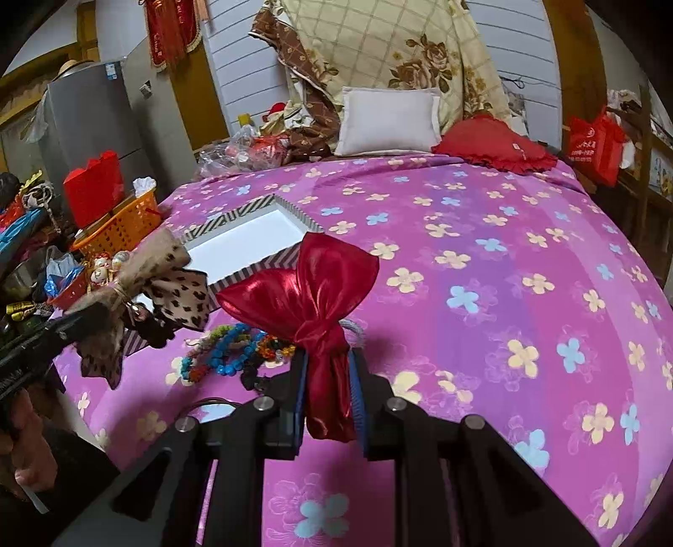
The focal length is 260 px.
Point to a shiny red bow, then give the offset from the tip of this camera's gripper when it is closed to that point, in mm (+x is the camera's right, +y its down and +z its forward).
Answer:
(307, 290), offset (-9, -35, -3)

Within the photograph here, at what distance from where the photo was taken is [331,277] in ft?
0.430

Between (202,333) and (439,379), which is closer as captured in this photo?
(439,379)

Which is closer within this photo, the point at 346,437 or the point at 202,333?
the point at 346,437

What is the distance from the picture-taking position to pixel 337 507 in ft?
0.417

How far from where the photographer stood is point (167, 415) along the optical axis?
0.659 feet

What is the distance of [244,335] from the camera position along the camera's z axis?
0.255 metres

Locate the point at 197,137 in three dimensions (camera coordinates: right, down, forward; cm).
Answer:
(-80.3, -94.9, 128.1)

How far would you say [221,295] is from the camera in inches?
4.96

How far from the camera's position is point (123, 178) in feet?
3.460

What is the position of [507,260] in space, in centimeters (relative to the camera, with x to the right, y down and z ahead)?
(23.7, -3.6, 27.1)

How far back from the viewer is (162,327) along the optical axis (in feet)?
0.610

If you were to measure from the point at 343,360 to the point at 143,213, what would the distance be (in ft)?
2.601

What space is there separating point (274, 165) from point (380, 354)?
0.959 metres

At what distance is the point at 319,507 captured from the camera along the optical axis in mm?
129

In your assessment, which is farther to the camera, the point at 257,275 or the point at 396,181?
the point at 396,181

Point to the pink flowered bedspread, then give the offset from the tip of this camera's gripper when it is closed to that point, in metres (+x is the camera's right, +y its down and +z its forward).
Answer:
(505, 295), offset (0.197, -0.029, 0.102)

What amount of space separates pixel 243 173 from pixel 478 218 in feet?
2.804

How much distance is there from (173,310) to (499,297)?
31.4 cm
